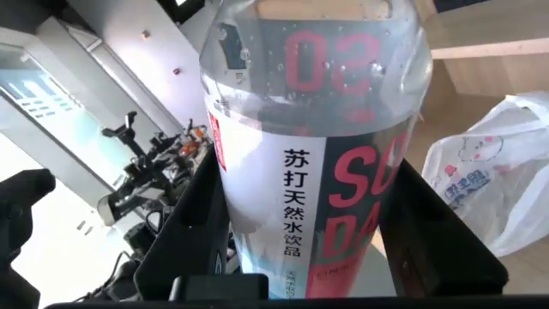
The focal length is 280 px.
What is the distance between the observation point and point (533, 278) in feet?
1.38

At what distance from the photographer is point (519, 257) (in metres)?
0.45

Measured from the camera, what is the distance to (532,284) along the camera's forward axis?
417mm

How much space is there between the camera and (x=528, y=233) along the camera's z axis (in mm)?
423

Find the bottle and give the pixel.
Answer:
(317, 147)

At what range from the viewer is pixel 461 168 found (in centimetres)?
58.4

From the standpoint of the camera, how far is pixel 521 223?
0.42 meters

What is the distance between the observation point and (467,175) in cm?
58.0
